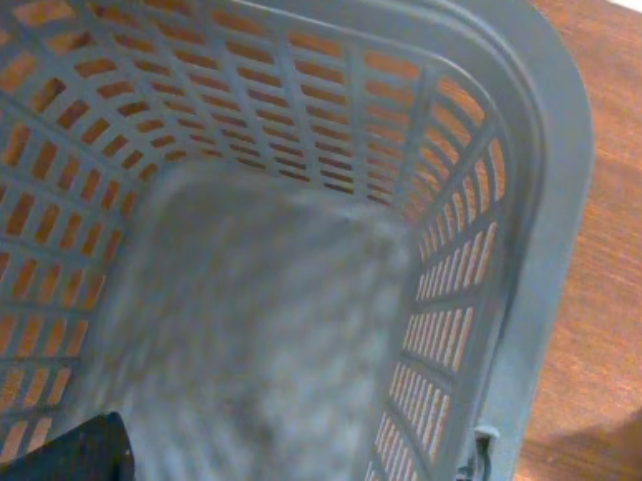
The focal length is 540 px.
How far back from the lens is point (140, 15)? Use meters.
0.267 m

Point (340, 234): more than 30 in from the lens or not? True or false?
False

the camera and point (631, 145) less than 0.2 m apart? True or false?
False

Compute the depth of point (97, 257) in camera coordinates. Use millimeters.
427 mm

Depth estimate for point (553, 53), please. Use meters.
0.173 m

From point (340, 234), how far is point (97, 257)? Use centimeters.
18.2 cm

